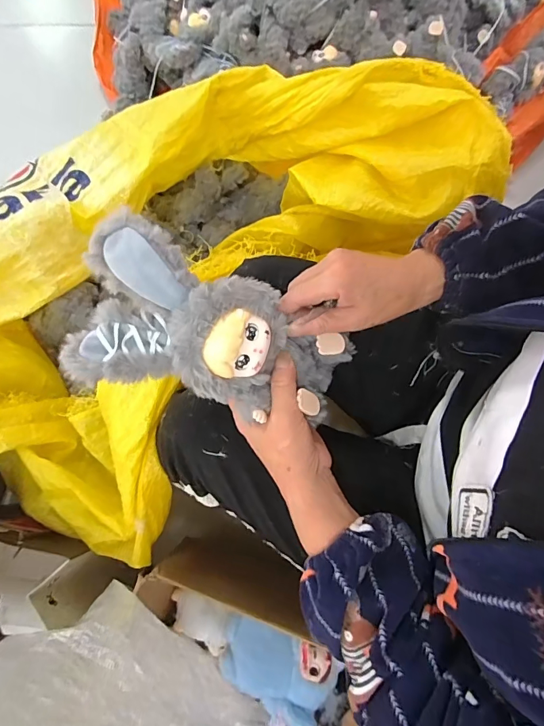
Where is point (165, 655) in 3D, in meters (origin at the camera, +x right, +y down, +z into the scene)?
(-0.097, 0.266, 0.366)

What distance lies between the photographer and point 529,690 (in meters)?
0.19

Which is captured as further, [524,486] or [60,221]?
[60,221]

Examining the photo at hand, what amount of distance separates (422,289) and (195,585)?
1.384 ft

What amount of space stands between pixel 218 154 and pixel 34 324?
1.407 ft

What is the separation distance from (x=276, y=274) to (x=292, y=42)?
66.9 centimetres

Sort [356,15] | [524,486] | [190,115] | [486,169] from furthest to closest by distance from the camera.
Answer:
[356,15], [190,115], [486,169], [524,486]

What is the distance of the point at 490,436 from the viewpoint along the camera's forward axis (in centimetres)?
26.2

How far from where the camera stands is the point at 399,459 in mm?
402

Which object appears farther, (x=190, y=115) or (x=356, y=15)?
(x=356, y=15)

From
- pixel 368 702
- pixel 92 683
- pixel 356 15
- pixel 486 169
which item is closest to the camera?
pixel 368 702

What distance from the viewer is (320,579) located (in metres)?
0.29

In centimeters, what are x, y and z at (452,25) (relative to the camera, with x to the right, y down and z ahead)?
(34.5, -64.5, 77.1)

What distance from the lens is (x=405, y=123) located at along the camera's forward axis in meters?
0.49

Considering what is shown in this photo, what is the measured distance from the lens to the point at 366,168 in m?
0.53

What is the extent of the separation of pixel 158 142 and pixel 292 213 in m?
0.22

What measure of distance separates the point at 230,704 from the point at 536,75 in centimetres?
116.1

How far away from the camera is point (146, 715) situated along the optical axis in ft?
1.00

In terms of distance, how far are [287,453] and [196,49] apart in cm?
90.8

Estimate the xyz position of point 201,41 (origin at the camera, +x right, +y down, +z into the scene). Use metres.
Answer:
(-0.147, -0.671, 0.840)

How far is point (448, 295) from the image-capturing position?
0.32 metres

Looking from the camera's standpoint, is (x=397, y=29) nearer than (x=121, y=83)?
Yes

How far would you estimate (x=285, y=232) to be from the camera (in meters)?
0.61
